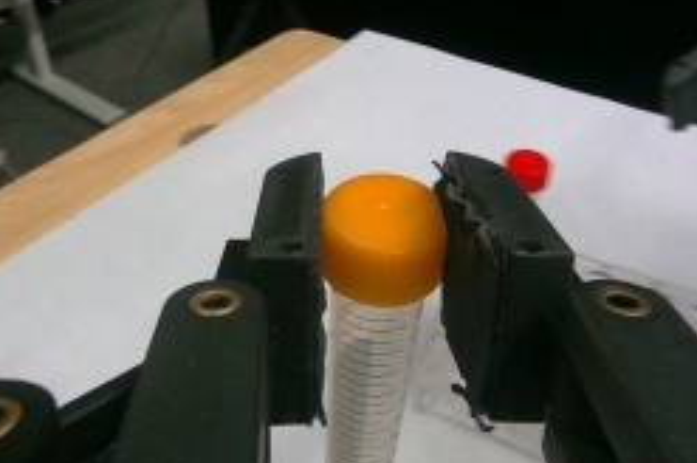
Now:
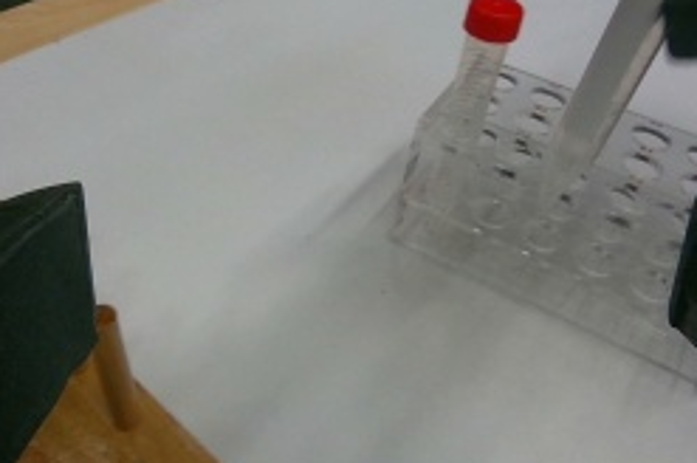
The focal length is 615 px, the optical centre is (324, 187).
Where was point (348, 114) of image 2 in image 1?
hidden
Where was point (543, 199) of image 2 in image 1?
hidden
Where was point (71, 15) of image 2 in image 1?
[81, 179]
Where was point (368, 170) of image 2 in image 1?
hidden
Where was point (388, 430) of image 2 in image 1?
out of view
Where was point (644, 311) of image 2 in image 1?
out of view
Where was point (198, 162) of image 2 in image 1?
hidden
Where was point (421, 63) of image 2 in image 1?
hidden
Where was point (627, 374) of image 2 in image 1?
out of view
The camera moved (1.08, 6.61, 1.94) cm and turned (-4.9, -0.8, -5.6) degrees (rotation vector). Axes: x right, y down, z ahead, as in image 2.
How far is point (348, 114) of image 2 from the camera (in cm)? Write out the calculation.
Same point in image 1: hidden, so can't triangulate
Estimated depth ≈ 38.3 cm
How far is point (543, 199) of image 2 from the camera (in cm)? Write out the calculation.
Same point in image 1: hidden, so can't triangulate
Estimated depth ≈ 24.9 cm
